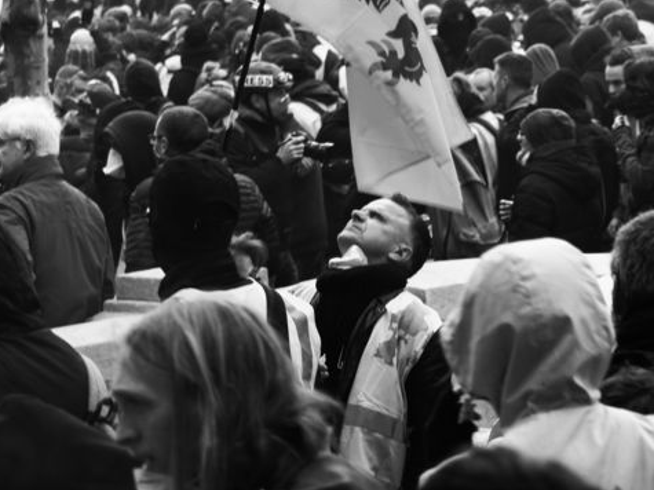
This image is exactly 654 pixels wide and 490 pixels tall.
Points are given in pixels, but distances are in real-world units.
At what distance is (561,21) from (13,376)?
888 inches

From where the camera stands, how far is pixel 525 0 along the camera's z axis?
3914cm

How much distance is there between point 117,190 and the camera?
21.7 meters

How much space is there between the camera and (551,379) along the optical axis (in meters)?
6.37

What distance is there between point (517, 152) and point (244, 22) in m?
14.5

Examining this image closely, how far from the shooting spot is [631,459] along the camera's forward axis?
6227 millimetres

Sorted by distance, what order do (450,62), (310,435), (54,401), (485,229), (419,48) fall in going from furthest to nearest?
(450,62)
(485,229)
(419,48)
(54,401)
(310,435)

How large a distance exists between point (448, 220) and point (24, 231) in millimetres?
5701

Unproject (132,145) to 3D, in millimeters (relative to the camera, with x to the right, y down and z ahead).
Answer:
(-1097, -564, 20497)

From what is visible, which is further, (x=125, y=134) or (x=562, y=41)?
(x=562, y=41)

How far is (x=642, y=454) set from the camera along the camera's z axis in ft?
20.5

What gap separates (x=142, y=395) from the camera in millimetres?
5985

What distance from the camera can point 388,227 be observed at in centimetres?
1090

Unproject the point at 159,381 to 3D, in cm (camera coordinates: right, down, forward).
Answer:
(-28, 23, 596)

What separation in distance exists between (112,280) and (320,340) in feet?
18.5

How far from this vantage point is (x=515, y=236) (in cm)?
1758

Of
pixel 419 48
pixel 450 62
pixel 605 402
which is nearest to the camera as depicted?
pixel 605 402

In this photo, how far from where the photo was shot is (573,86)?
2029 cm

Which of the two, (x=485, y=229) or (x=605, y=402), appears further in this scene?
(x=485, y=229)

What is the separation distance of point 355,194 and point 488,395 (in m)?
11.2

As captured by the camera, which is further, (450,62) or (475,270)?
(450,62)

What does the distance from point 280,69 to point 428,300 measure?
634cm

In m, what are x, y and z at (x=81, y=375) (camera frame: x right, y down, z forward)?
(-0.59, 0.32, 8.81)
